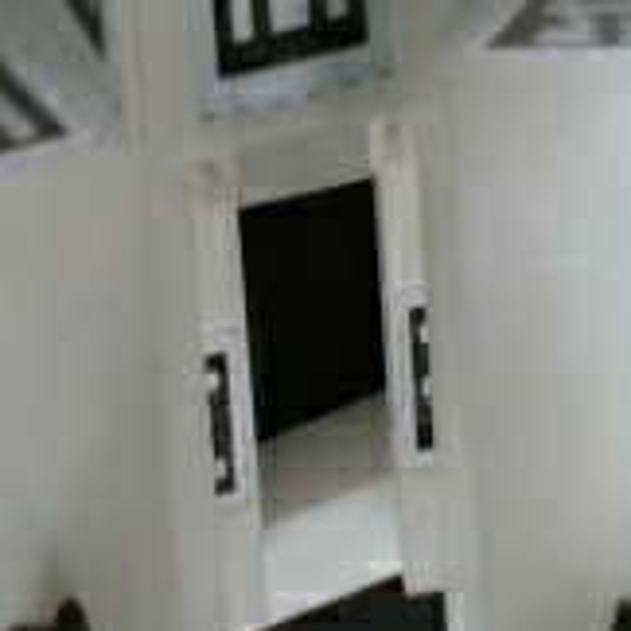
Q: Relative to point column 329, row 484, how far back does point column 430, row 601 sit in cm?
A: It's 6.4 cm farther away.
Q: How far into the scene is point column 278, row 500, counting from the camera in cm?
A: Roughly 16.6 cm.
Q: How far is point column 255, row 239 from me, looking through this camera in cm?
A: Around 19.5 cm.
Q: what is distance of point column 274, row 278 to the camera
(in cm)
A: I'd estimate 19.8 cm.
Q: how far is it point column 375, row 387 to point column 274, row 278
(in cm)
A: About 4.0 cm, straight-line.
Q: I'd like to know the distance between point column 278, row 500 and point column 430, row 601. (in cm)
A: Around 8.6 cm, point to point.
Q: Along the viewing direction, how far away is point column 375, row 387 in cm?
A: That's 20.7 cm.
